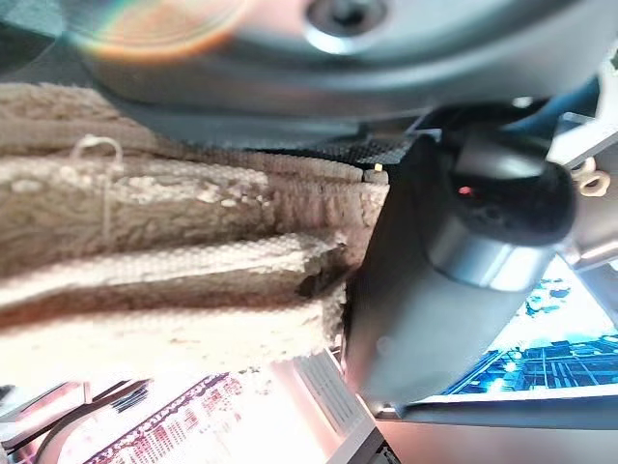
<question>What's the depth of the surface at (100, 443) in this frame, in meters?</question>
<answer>roughly 1.039 meters</answer>
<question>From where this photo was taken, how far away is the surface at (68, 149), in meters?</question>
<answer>roughly 0.074 meters</answer>
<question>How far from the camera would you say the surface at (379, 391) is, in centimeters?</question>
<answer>roughly 9.2 centimeters</answer>
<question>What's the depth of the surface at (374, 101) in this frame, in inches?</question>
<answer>roughly 2.3 inches</answer>
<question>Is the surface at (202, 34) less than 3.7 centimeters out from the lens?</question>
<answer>no</answer>
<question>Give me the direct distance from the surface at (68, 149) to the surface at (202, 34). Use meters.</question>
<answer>roughly 0.054 meters</answer>
